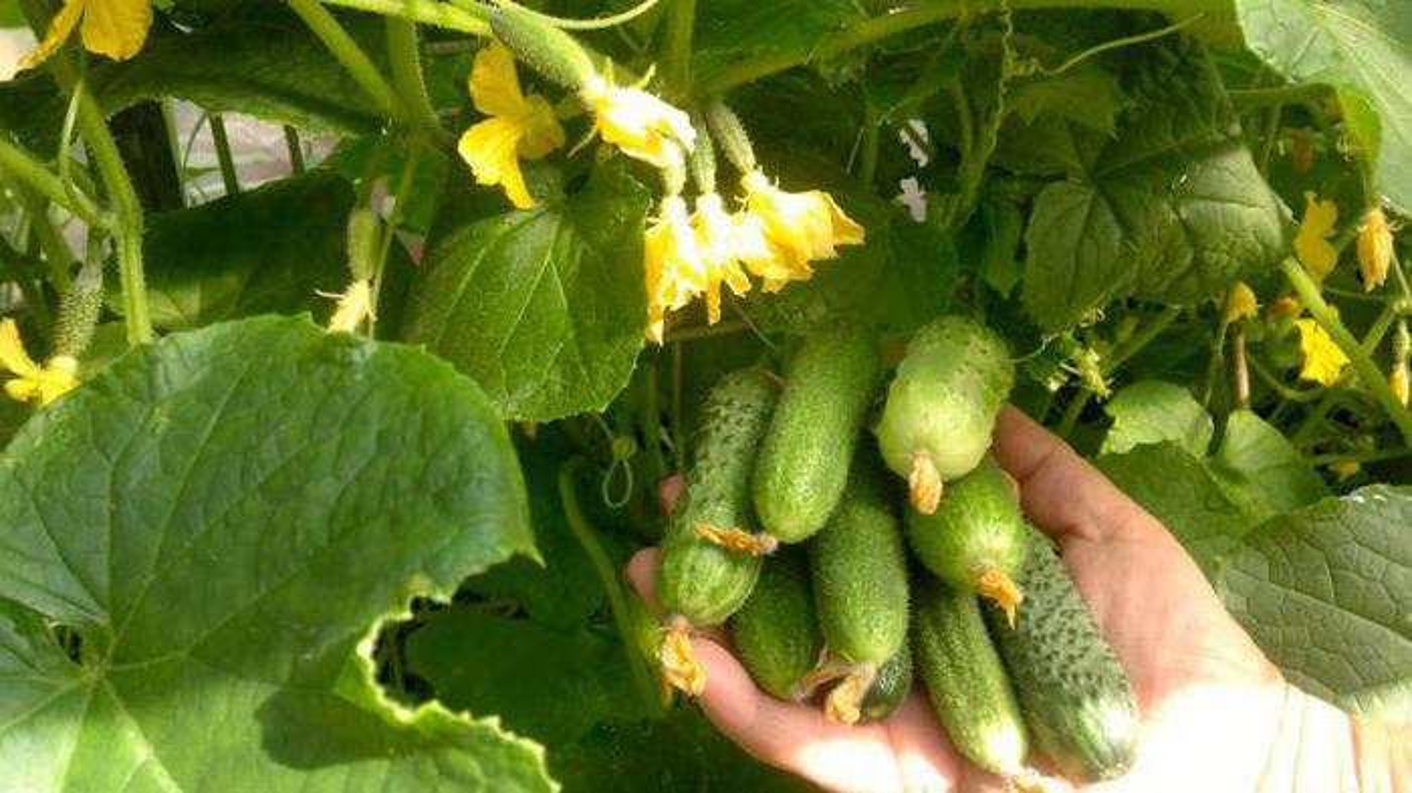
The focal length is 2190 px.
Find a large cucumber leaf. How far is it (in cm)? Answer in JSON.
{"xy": [1154, 202], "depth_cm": 72.6}
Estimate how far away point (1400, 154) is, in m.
0.597
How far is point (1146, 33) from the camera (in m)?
0.708
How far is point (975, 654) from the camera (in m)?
0.709
